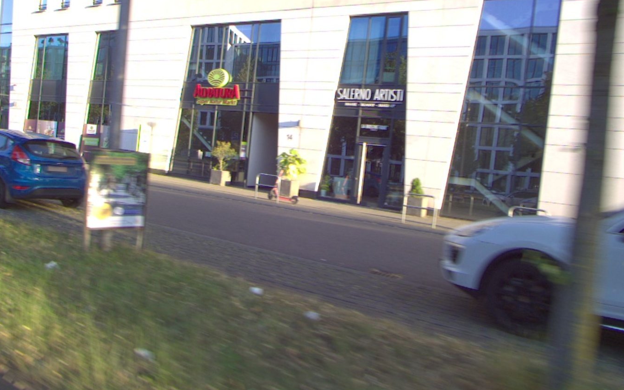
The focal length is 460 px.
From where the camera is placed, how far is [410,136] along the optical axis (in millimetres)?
16149

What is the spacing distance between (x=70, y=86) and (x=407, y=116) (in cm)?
1888

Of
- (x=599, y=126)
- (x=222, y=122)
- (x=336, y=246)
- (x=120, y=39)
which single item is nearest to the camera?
(x=599, y=126)

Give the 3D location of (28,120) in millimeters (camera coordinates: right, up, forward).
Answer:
(-16845, 4243, 26443)

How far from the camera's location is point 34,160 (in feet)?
26.9

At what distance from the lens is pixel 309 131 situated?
17.9 m

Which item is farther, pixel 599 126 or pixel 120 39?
pixel 120 39

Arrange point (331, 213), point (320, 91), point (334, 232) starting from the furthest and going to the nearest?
point (320, 91), point (331, 213), point (334, 232)

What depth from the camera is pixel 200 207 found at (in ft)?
40.3

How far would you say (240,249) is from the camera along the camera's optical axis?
7.45 meters

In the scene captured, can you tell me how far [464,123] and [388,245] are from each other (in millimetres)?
7616

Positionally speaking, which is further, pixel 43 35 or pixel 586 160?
pixel 43 35

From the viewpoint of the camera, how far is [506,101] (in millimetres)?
16726

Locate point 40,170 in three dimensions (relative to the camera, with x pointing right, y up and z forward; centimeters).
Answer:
(-504, 43, 829)

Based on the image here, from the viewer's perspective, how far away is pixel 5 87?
29481 mm

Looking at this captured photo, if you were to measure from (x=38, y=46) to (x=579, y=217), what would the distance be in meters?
30.7

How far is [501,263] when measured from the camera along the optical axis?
509 centimetres

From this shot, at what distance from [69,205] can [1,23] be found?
84.1 ft

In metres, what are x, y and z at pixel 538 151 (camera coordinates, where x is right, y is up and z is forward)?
(7.07, 1.32, 14.56)

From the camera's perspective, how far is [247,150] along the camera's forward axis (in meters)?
19.4

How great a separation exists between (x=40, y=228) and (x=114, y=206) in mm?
1692

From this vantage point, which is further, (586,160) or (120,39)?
(120,39)

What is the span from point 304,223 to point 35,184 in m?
5.91
